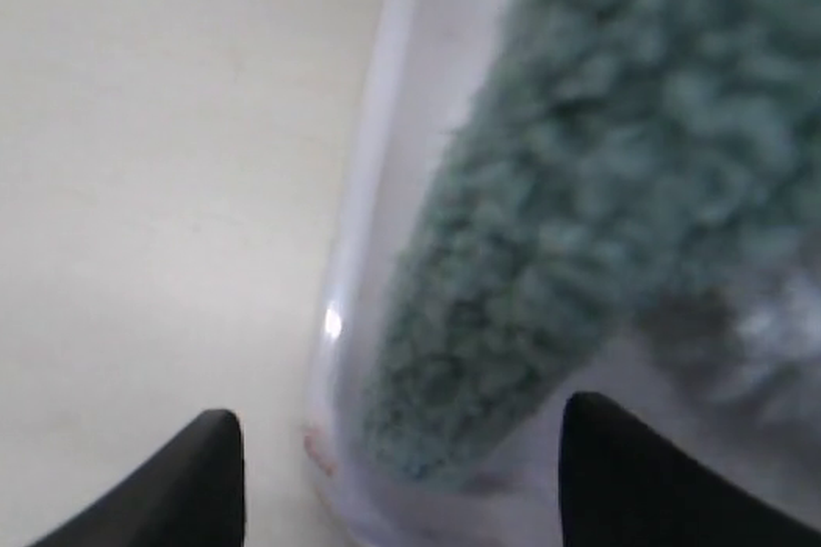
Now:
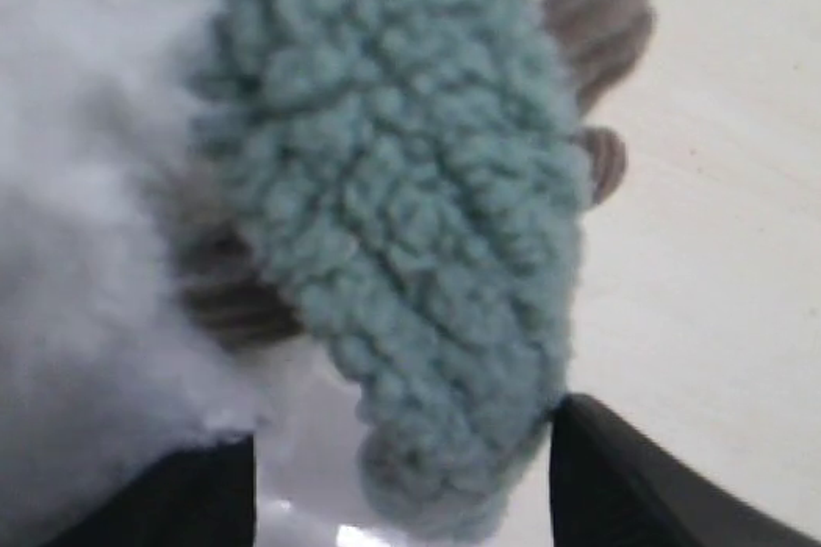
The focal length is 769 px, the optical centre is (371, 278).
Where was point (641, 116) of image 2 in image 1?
out of view
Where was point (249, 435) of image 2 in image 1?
on the gripper
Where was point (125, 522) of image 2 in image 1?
on the gripper
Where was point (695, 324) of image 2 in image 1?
out of view
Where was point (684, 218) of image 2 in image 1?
out of view
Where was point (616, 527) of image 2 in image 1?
on the gripper
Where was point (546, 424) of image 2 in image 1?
on the gripper
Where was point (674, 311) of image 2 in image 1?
out of view
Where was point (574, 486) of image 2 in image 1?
on the gripper
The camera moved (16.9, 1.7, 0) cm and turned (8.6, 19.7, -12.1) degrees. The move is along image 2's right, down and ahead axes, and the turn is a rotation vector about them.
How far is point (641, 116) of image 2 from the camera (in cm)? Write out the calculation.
Same point in image 1: out of view, so can't triangulate
Depth by eye ≈ 25.1 cm
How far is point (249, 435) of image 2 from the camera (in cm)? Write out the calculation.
Same point in image 1: it moves with the camera, so can't triangulate
Depth by eye ≈ 11.2 cm
